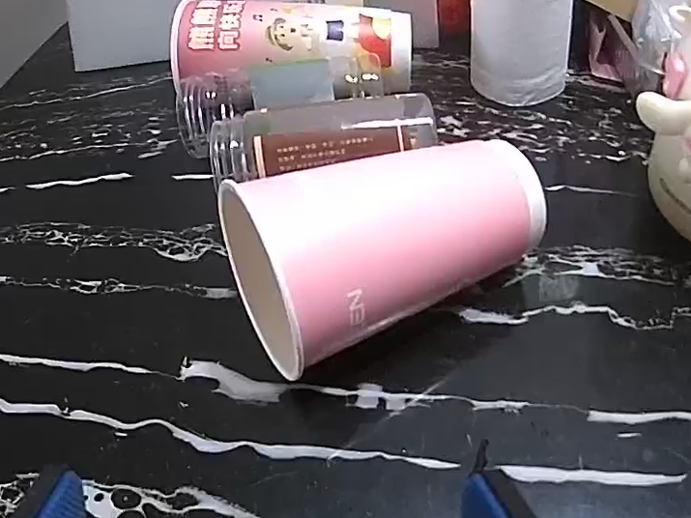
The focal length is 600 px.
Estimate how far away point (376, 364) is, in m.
0.271
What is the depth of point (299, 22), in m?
0.372
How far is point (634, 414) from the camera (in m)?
0.227
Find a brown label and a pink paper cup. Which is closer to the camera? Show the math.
Brown label: pixel (277, 152), depth ≈ 30.4 cm
Pink paper cup: pixel (336, 252), depth ≈ 21.9 cm
Comparison: 21.9 < 30.4
Closer to the camera: pink paper cup
